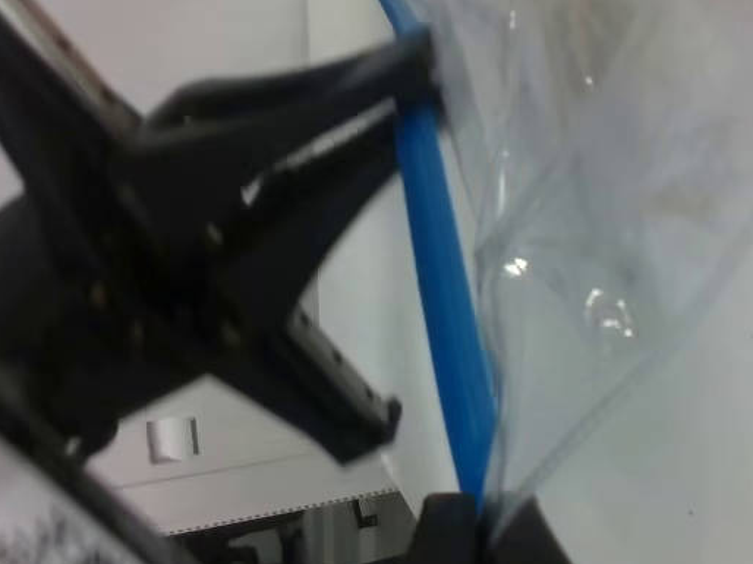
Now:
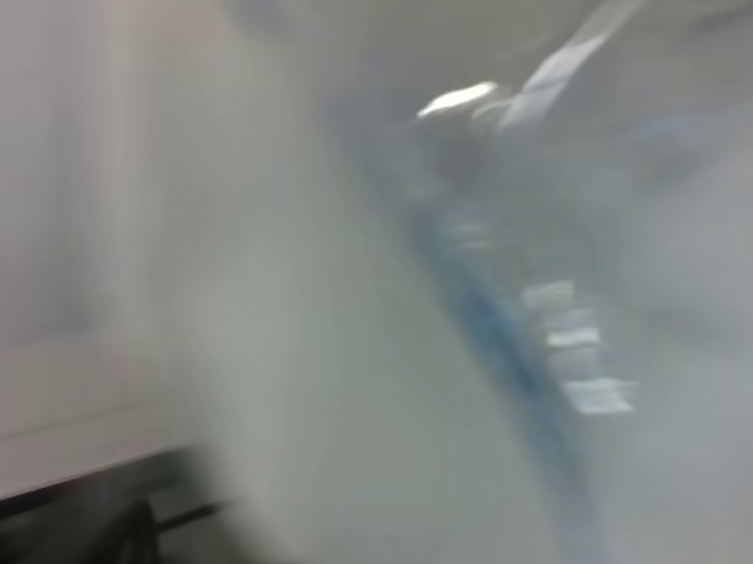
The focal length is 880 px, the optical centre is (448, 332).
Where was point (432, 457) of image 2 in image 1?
[607, 544]
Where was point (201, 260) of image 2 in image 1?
[390, 320]
